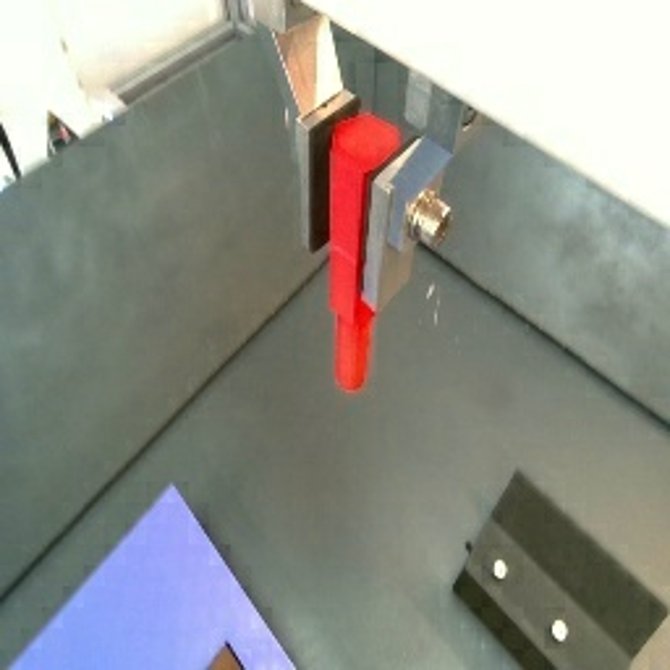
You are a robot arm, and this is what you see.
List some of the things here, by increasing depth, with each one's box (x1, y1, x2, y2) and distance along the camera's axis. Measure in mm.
purple board: [10, 487, 293, 670]; 289 mm
black metal bracket: [453, 474, 667, 670]; 329 mm

